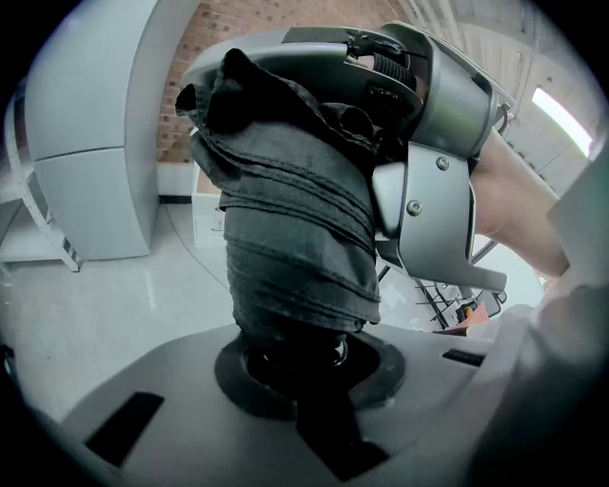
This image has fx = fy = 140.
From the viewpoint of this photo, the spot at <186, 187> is 930 millimetres away.
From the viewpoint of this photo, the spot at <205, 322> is 627 millimetres away.
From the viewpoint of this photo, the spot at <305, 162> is 58 millimetres away.
